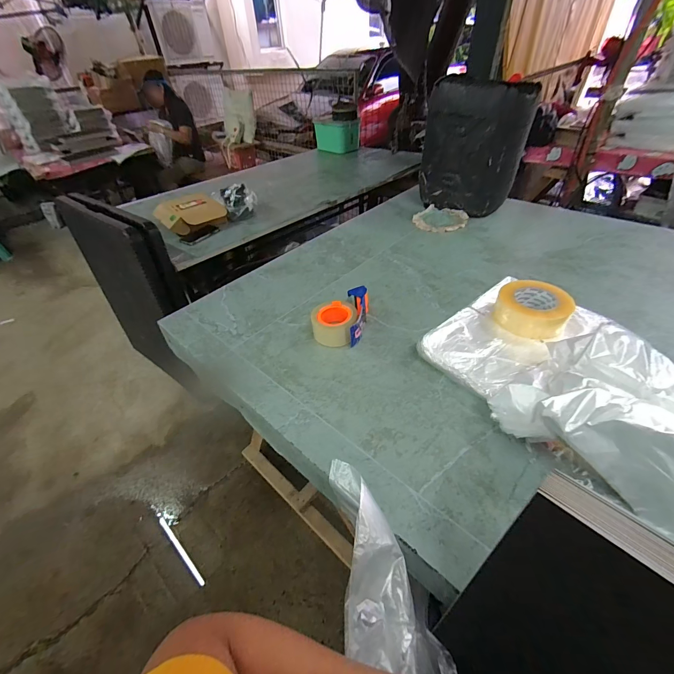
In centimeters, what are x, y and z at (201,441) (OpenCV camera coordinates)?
(-64.9, 50.0, 155.0)

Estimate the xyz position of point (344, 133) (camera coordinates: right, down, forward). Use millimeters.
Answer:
(55, -1535, 2440)

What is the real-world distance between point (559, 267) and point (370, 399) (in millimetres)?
676

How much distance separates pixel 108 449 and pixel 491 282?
5.849 ft

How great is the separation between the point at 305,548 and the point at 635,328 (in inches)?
46.89

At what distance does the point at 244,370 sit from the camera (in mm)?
666

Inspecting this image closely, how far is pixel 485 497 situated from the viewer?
0.45 metres

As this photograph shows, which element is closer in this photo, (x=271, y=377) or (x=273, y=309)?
(x=271, y=377)

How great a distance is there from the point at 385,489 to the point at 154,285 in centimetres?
119.4

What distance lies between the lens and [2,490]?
1466 mm

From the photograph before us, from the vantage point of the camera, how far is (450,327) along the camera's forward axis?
657mm

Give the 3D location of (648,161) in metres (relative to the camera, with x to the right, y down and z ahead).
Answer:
(1.485, -0.838, 1.537)

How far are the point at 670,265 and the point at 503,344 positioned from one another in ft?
2.08

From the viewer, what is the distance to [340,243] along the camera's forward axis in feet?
3.48

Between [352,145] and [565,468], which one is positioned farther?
[352,145]

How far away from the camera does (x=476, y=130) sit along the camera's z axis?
956 mm

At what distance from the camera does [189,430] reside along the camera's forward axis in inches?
62.34

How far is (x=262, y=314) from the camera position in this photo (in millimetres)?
800

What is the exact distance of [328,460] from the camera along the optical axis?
50.5cm

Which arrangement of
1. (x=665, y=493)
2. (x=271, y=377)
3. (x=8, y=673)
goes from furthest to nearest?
(x=8, y=673), (x=271, y=377), (x=665, y=493)

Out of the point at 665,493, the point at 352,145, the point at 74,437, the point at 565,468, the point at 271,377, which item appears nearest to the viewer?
the point at 665,493

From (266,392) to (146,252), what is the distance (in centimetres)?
89.2
